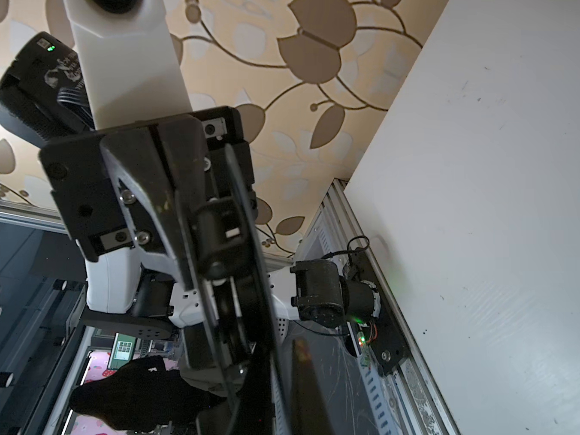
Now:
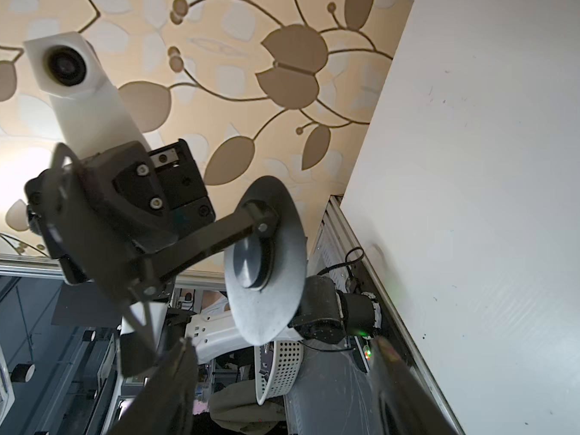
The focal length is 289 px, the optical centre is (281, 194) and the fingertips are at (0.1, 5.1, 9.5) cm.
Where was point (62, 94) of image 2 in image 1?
[96, 28]
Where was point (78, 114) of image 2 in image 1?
[112, 59]
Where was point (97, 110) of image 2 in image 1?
[140, 58]
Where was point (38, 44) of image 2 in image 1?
out of view
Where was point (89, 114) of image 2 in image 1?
[128, 62]
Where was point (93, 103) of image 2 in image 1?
[136, 47]
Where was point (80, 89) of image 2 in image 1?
[129, 27]
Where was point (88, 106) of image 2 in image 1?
[128, 51]
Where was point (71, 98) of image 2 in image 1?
[102, 36]
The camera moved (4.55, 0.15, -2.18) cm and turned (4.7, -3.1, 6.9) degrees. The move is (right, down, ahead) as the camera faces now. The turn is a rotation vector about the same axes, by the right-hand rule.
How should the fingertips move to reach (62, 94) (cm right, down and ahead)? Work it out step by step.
In image 1: (96, 28)
Lens distortion: small
Corrected for the turn = (96, 28) rotated by (-4.7, 3.1, -6.9) degrees = (108, 83)
Parallax in x = 108 - 62 = 46 px
Pixels from centre = 108 - 281 = -173 px
Depth = (focal length * move right - pixels from centre * move ahead) / parallax = (289 * 4.55 - (-173) * (-2.18)) / 46 = (1314.95 - 377.14) / 46 = 937.81 / 46 = 20.4 cm
Right of the camera: about -15.6 cm
Down from the camera: about -6.6 cm
From the fingertips = (right, down, depth) - fingertips = (-15.6, -6.6, 20.4) - (0.1, 5.1, 9.5) = (-15.7, -11.7, 10.9) cm
Between the fingers? no
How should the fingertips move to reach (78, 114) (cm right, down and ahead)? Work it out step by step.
In image 1: (112, 59)
Lens distortion: small
Corrected for the turn = (112, 59) rotated by (-4.7, 3.1, -6.9) degrees = (125, 109)
Parallax in x = 125 - 78 = 47 px
Pixels from centre = 125 - 281 = -156 px
Depth = (focal length * move right - pixels from centre * move ahead) / parallax = (289 * 4.55 - (-156) * (-2.18)) / 47 = (1314.95 - 340.08) / 47 = 974.87 / 47 = 20.7 cm
Right of the camera: about -14.6 cm
Down from the camera: about -5.3 cm
From the fingertips = (right, down, depth) - fingertips = (-14.6, -5.3, 20.7) - (0.1, 5.1, 9.5) = (-14.7, -10.4, 11.2) cm
Between the fingers? no
